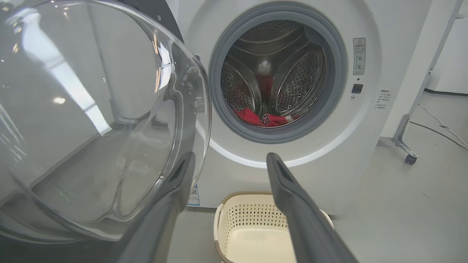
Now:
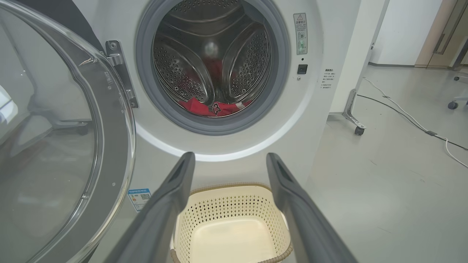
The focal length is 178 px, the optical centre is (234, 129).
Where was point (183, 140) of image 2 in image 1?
[236, 145]
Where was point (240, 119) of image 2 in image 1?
[289, 131]
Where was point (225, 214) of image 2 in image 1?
[263, 222]
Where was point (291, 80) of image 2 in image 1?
[345, 98]
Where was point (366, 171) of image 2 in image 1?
[418, 203]
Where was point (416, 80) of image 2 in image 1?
out of view
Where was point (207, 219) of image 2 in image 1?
[244, 223]
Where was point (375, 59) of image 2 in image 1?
[432, 86]
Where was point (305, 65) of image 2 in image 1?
[361, 85]
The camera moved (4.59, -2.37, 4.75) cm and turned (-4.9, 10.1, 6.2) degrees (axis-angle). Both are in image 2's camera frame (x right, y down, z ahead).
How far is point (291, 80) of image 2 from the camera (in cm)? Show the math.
In image 1: (345, 98)
Lens distortion: small
With the camera's turn undone = (345, 98) rotated by (4.9, -10.1, -6.2) degrees = (303, 76)
Parallax in x = 303 − 291 = 12 px
Pixels from centre = 303 − 234 = 69 px
Depth = (focal length × move right − pixels from centre × move ahead) / parallax = (178 × 4.59 − 69 × 4.75) / 12 = (817.02 − 327.75) / 12 = 489.27 / 12 = 40.8 cm
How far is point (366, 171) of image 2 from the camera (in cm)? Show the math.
In image 1: (418, 203)
Lens distortion: too large to triangulate
Depth ≈ 76.9 cm
